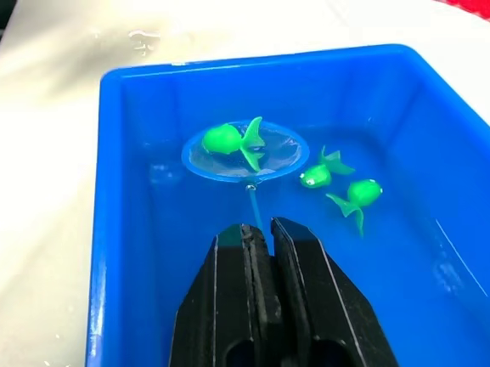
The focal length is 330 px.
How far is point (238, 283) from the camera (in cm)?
6.5
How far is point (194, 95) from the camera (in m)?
0.21
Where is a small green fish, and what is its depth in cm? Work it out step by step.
Location: (363, 191)
Opposite edges: (343, 215), (378, 184)
Apparent span = √((378 − 343)² + (215 − 184)²) = 47 px
Physical span ≈ 3.1 cm
Distance from the camera = focal length × physical span / apparent span = 330 × 3.1 / 47 = 21.8 cm
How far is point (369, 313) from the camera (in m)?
0.06
